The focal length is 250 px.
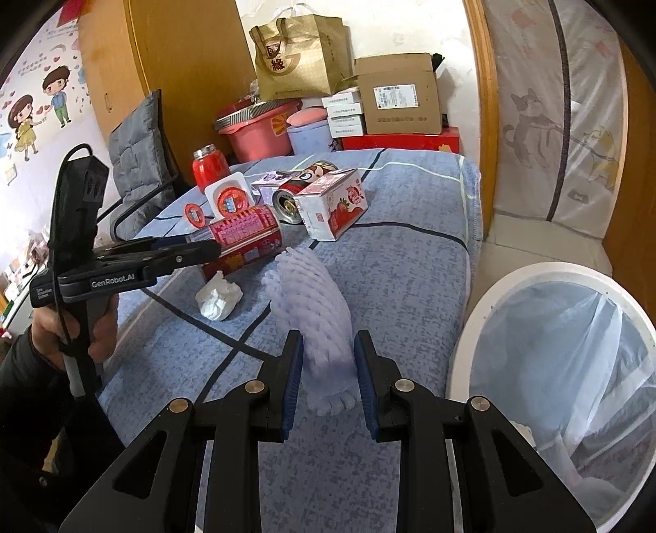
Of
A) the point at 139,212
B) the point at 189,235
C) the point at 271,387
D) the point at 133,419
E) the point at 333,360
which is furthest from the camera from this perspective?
the point at 139,212

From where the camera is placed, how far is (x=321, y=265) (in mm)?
163

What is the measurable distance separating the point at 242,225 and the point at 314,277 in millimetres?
106

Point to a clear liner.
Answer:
(554,369)

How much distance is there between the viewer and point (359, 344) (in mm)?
105

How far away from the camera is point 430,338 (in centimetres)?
14.9

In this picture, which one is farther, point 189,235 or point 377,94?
point 377,94

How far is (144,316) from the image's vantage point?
0.743 feet

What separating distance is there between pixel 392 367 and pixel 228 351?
0.431 ft

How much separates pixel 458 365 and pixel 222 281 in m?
0.19

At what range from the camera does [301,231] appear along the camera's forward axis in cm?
27.9

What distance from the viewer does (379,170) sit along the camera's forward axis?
356 millimetres

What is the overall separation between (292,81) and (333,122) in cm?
20.5

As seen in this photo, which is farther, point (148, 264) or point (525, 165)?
point (525, 165)

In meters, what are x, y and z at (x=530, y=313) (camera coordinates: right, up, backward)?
(0.188, -0.035, -0.173)

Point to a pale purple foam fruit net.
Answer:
(316, 312)

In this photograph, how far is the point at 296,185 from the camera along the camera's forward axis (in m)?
0.27

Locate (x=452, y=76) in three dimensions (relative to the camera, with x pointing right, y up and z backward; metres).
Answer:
(0.423, 0.667, -0.564)

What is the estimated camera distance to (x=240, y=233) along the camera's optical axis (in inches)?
8.38
